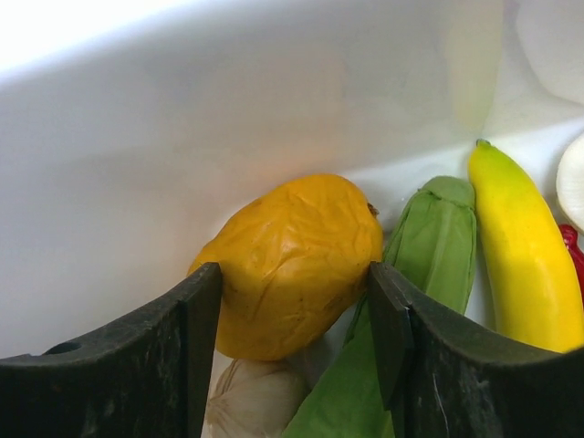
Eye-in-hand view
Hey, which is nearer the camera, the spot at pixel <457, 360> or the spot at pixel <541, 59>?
the spot at pixel <457, 360>
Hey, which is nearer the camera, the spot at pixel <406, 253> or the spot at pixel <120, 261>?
the spot at pixel <120, 261>
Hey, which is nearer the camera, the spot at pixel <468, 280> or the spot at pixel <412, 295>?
the spot at pixel <412, 295>
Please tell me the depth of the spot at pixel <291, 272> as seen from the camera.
5.3 inches
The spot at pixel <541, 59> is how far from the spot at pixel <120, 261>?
5.8 inches
